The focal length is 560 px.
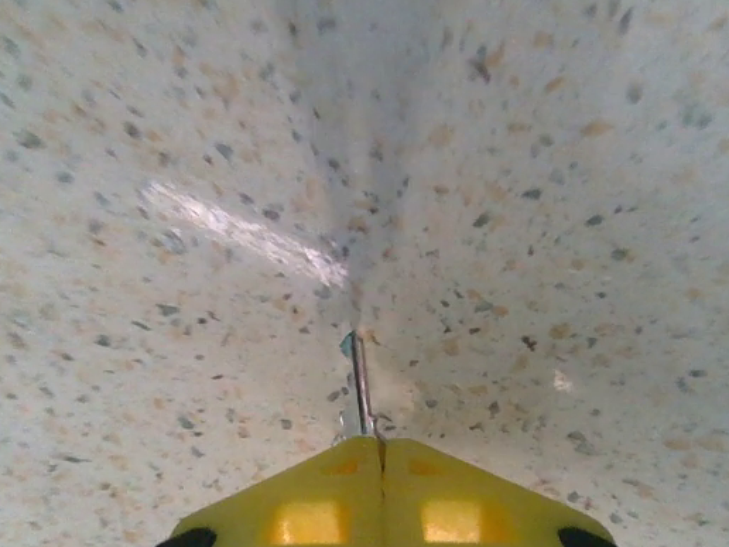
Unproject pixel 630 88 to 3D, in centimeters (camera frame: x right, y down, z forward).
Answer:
(3.6, -2.5, 7.3)

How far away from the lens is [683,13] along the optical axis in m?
0.07

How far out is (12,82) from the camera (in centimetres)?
9.3

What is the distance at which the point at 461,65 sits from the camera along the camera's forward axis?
0.08m

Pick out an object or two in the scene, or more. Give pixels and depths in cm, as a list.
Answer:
- key (360, 382): 10.0 cm

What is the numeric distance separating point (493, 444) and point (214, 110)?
0.07m

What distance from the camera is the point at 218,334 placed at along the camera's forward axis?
10.3cm

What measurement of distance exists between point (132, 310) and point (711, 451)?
10.5 cm

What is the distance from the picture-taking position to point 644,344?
8.6cm

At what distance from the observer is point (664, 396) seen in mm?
88

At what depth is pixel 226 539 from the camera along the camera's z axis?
6.3 cm

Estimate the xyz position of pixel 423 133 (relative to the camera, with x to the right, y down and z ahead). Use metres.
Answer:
(0.009, -0.021, 0.081)

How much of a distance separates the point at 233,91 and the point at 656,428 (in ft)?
0.29

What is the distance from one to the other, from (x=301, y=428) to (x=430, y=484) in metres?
0.04

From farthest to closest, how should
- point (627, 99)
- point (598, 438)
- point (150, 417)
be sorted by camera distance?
1. point (150, 417)
2. point (598, 438)
3. point (627, 99)

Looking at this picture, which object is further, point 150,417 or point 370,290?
point 150,417

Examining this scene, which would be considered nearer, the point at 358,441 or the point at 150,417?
the point at 358,441

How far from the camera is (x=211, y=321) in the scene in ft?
0.34
